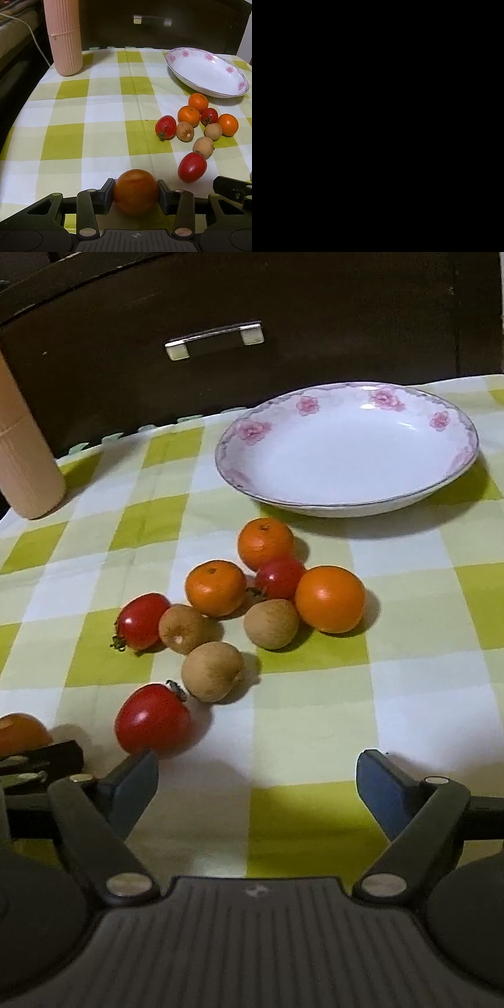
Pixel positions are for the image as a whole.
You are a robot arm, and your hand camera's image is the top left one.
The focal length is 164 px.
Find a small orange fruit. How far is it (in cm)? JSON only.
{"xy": [135, 195], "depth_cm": 12.5}
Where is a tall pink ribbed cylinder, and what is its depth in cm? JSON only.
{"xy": [64, 36], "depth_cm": 20.7}
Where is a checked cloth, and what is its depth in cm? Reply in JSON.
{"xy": [93, 121], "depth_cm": 21.9}
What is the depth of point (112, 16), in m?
0.290
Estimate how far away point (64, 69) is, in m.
0.262
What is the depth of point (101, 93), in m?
0.254
